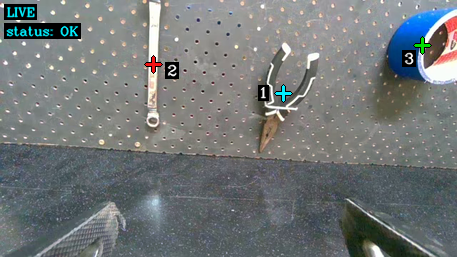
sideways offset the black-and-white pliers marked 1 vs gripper I'd say 7.0 cm right.
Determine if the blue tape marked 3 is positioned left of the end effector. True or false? False
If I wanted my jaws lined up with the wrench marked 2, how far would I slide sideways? 10.6 cm left or so.
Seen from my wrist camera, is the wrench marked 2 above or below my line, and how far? The wrench marked 2 is 1.6 cm up.
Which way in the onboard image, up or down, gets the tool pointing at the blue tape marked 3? Camera frame says up.
